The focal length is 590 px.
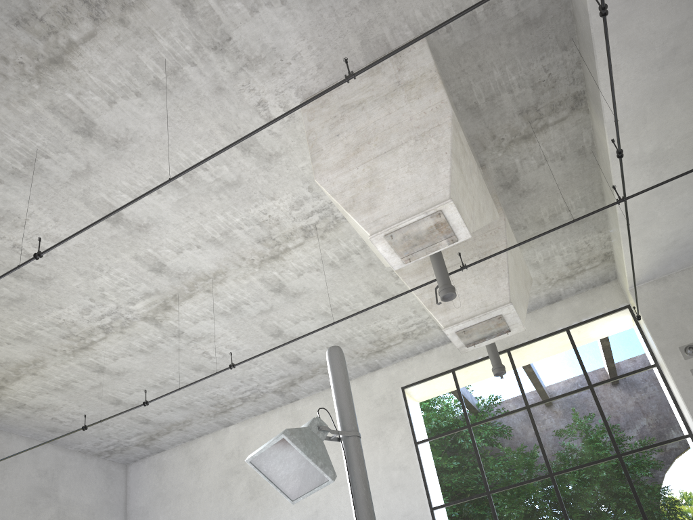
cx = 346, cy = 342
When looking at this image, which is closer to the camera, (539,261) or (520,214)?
(520,214)

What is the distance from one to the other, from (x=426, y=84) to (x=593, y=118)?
142 inches

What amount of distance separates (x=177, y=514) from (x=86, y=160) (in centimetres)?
1190

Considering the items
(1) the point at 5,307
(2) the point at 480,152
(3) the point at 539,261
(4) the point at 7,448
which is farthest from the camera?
(4) the point at 7,448

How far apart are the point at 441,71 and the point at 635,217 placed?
499cm

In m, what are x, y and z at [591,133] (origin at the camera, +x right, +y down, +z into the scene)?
(4.15, -3.55, 10.07)

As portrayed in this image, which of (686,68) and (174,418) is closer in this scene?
(686,68)

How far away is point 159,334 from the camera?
13.2 meters

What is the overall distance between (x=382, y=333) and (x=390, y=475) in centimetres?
364

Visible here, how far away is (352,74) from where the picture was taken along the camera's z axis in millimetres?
5888

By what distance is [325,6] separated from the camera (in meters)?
7.42

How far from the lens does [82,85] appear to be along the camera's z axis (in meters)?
7.78

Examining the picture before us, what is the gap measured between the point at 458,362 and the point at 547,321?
7.98 ft

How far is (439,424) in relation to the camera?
30.4 metres

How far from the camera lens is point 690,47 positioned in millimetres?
7962

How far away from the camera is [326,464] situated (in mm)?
1401

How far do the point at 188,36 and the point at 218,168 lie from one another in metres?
2.20

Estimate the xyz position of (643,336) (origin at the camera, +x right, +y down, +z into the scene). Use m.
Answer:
(6.81, -0.15, 13.61)

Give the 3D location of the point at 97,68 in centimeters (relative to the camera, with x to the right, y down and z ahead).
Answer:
(-320, -351, 762)

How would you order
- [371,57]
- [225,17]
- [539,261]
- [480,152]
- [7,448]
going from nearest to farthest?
[225,17], [371,57], [480,152], [539,261], [7,448]

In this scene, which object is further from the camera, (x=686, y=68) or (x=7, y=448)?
(x=7, y=448)

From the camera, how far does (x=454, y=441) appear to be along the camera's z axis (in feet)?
103

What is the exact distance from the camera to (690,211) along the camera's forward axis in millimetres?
11211
